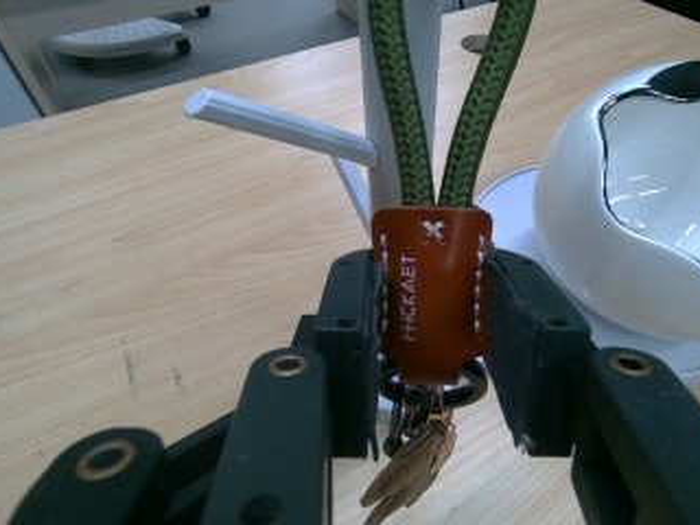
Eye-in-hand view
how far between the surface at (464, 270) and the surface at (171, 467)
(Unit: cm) approximately 5.9 cm
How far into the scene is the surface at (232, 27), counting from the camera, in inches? approximately 90.2 in
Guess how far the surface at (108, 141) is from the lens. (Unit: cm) approximately 39.4 cm
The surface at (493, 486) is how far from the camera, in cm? approximately 20.3 cm
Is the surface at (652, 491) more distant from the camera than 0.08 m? no
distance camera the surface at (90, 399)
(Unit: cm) approximately 24.3 cm
